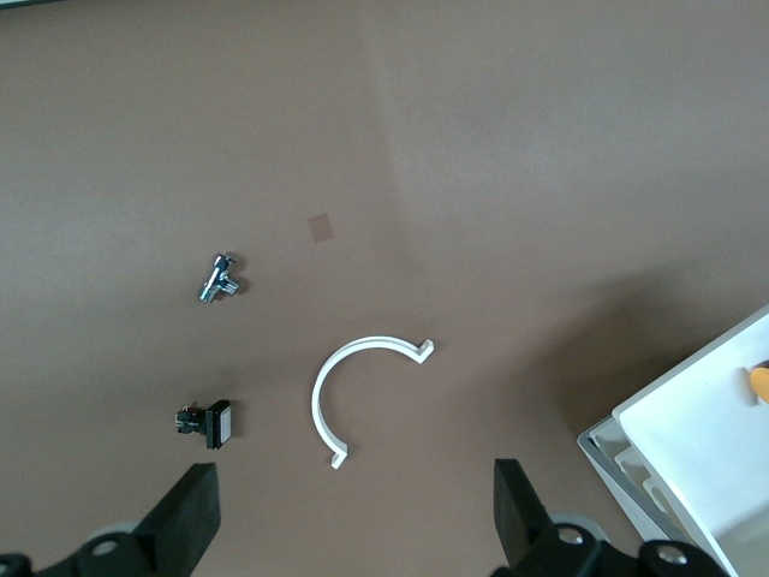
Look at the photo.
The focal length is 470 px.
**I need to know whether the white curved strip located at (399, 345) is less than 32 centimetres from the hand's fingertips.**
No

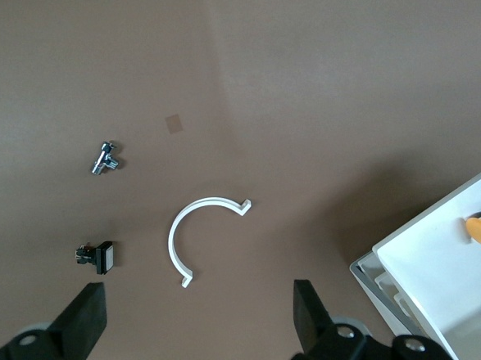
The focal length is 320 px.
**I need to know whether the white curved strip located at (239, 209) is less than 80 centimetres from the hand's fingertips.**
Yes

